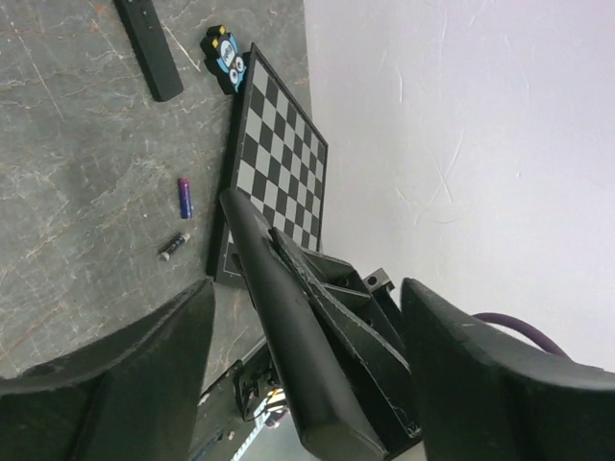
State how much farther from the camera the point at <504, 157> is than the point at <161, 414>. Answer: 24.7 inches
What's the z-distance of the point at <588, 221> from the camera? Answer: 27.6 inches
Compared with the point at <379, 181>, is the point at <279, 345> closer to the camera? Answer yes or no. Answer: yes
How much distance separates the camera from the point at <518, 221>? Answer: 29.2 inches
